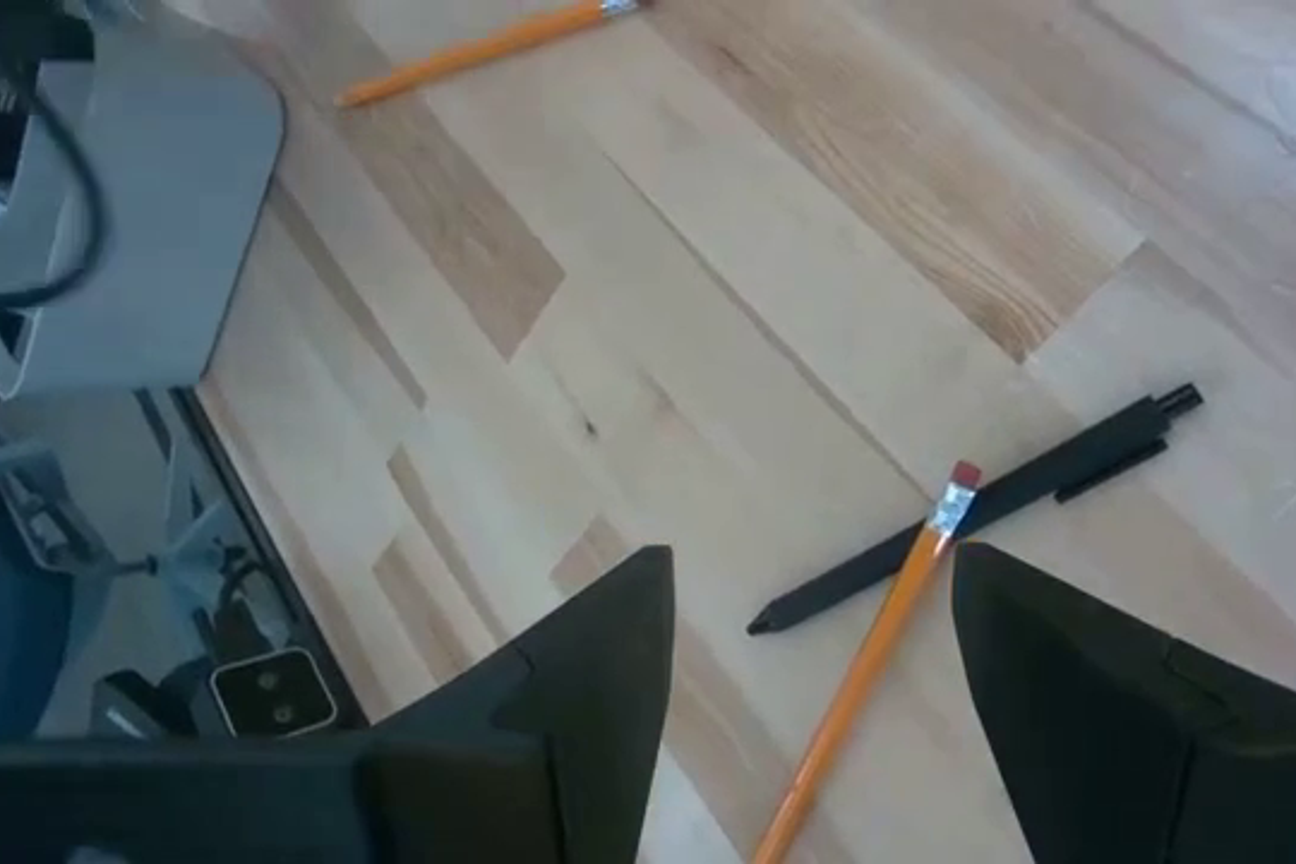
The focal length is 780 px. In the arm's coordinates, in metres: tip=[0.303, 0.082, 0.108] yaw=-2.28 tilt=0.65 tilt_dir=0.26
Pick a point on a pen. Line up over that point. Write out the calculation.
Pen: pixel (978, 510)
Spot straight below the gripper: (1008, 503)
Gap right in the image ≈ -0.009 m
Gap up in the image ≈ -0.002 m
Image right, in the arm's axes = (cos(yaw), sin(yaw)) = (cos(-2.28), sin(-2.28)) = (-0.651, -0.759)
Image up, in the arm's axes = (-sin(yaw), cos(yaw)) = (0.759, -0.651)
Move = gap right · image right + gap up · image up = -0.009 · (-0.651, -0.759) + (-0.002) · (0.759, -0.651) = (0.004, 0.008) m
New position = tip + move = (0.303, 0.082) + (0.004, 0.008) = (0.307, 0.090) m
Distance to move = √(0.004² + 0.008²) = 0.009 m
Lined up already (within 0.02 m)? 0.009 < 0.02, so yes
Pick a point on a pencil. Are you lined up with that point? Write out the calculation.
Pencil: pixel (865, 668)
Spot straight below the gripper: (1008, 503)
Gap right in the image ≈ -0.041 m
Gap up in the image ≈ -0.049 m
Image right, in the arm's axes = (cos(yaw), sin(yaw)) = (cos(-2.28), sin(-2.28)) = (-0.651, -0.759)
Image up, in the arm's axes = (-sin(yaw), cos(yaw)) = (0.759, -0.651)
Move = gap right · image right + gap up · image up = -0.041 · (-0.651, -0.759) + (-0.049) · (0.759, -0.651) = (-0.010, 0.063) m
New position = tip + move = (0.303, 0.082) + (-0.010, 0.063) = (0.293, 0.145) m
Distance to move = √((-0.010)² + 0.063²) = 0.064 m
Lined up (within 0.02 m)? 0.064 ≥ 0.02, so no
